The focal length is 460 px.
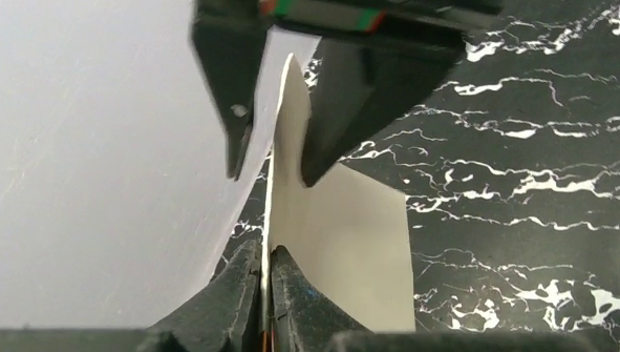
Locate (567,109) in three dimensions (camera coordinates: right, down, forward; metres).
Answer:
(0.238, -0.061, 0.443)

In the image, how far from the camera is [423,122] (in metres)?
0.54

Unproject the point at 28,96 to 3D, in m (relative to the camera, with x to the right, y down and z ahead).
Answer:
(-0.320, -0.091, 0.493)

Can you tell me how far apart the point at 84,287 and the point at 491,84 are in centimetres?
53.9

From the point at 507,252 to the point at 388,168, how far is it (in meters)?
0.17

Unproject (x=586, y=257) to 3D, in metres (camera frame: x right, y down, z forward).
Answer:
(0.218, 0.065, 0.372)

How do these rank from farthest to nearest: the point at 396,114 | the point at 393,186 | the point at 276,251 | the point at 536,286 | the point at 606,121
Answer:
1. the point at 393,186
2. the point at 606,121
3. the point at 536,286
4. the point at 396,114
5. the point at 276,251

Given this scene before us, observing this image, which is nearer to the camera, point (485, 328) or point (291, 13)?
point (291, 13)

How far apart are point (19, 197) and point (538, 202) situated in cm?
54.0

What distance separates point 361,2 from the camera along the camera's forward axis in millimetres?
119

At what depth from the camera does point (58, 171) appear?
0.52m

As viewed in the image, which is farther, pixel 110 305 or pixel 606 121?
pixel 110 305

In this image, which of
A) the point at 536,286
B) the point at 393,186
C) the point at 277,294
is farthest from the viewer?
the point at 393,186

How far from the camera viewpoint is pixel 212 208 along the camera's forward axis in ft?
2.17

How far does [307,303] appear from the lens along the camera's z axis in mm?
93

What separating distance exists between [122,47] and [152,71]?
0.157 ft

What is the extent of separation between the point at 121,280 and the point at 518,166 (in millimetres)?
489

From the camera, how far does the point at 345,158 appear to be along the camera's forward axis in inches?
23.30

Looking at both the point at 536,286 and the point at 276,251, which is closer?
the point at 276,251

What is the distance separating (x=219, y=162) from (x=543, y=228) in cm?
43.1

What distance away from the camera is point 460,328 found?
0.40 meters

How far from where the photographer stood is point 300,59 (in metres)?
0.74

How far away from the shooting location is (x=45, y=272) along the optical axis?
51.5cm
